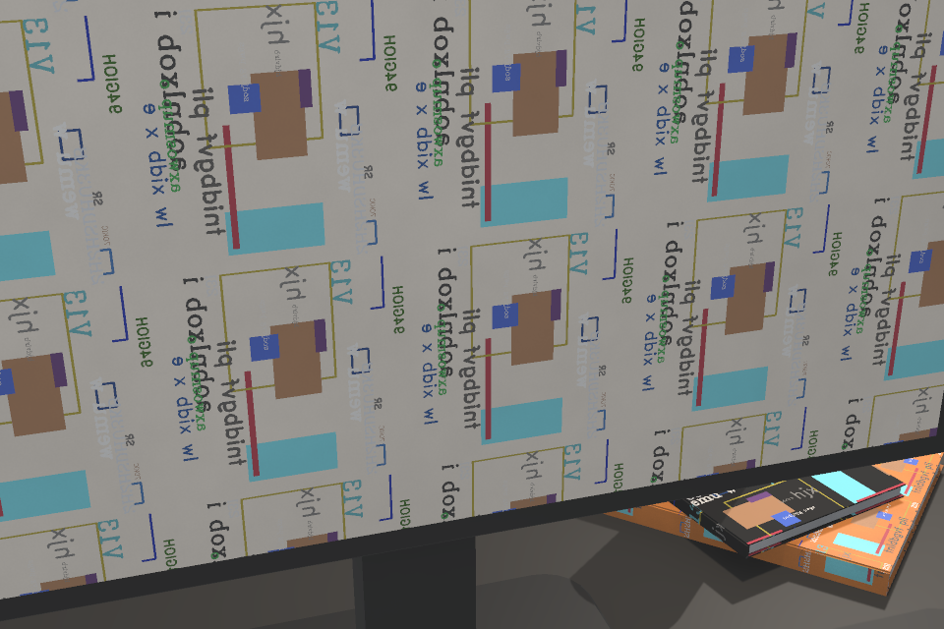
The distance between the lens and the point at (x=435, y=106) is 501 millimetres.
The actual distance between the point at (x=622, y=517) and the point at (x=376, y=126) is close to 377 millimetres.
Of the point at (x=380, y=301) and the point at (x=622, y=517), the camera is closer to the point at (x=380, y=301).
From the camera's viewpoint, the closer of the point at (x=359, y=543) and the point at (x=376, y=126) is the point at (x=376, y=126).
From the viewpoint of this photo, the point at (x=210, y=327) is 509 millimetres away.
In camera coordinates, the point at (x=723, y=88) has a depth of 536 millimetres.
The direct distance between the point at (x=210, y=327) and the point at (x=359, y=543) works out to 128 millimetres.
